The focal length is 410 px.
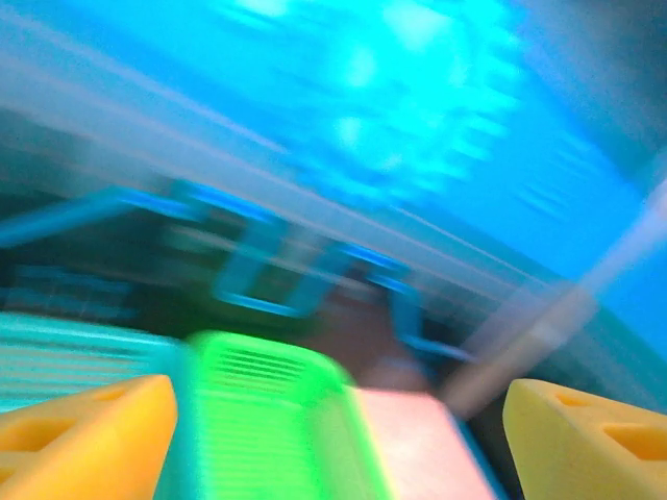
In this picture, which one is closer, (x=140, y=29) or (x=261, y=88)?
(x=140, y=29)

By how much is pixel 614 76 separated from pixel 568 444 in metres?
0.634

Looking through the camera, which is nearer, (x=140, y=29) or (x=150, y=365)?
(x=140, y=29)

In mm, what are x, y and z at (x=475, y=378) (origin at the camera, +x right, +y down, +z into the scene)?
(329, 299, 933)

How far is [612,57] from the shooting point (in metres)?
0.517

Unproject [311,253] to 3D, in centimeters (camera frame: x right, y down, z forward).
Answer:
(-3.1, 0.6, 55.9)

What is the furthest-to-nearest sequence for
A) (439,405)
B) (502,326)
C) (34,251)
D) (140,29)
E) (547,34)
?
(439,405)
(502,326)
(547,34)
(34,251)
(140,29)

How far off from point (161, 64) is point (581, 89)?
0.516 m

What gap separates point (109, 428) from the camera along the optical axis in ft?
0.229

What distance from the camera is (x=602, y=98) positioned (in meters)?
0.555

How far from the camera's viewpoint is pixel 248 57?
382 mm

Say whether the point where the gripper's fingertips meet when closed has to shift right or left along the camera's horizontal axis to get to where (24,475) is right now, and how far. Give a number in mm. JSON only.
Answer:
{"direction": "left", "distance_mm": 44}

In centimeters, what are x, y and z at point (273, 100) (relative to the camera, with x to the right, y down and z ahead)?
(-6.1, -15.2, 41.4)

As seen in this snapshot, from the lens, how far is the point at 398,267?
63.5 cm

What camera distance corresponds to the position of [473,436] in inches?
36.57

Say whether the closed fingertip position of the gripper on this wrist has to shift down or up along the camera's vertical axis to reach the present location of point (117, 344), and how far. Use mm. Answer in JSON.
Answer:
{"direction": "down", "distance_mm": 74}

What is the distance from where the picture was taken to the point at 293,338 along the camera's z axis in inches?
25.89

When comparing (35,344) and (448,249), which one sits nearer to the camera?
(35,344)

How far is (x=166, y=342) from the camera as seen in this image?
486 millimetres

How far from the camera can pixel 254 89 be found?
401mm

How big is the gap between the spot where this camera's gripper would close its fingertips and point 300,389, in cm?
60.8

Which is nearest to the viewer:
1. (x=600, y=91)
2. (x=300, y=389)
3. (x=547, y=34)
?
(x=547, y=34)

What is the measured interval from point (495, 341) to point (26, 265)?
2.760 ft

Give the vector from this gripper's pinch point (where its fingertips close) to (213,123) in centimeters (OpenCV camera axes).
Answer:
(-12.3, -16.1, 31.5)

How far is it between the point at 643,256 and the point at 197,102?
83.5 centimetres

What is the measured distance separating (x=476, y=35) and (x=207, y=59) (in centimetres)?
28.9

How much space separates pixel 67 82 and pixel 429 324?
65.1 cm
